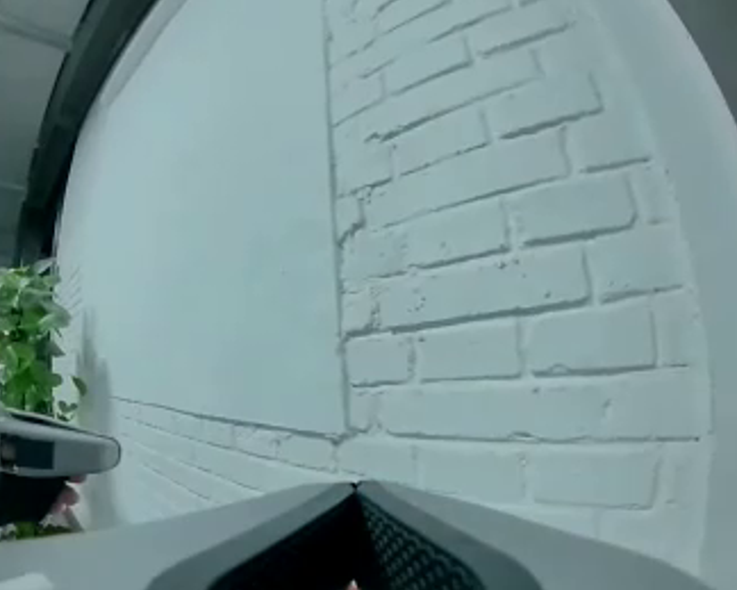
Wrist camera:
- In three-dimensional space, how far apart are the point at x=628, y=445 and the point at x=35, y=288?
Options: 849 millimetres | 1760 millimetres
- 1760 millimetres
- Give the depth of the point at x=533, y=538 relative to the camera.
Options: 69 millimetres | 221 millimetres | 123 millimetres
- 69 millimetres
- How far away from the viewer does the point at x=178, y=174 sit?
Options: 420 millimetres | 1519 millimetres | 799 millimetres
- 799 millimetres
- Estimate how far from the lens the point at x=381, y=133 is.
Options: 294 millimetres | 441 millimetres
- 441 millimetres
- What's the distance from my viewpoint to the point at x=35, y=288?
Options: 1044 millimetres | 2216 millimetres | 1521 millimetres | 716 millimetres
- 1044 millimetres
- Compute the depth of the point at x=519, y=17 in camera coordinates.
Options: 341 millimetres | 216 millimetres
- 341 millimetres
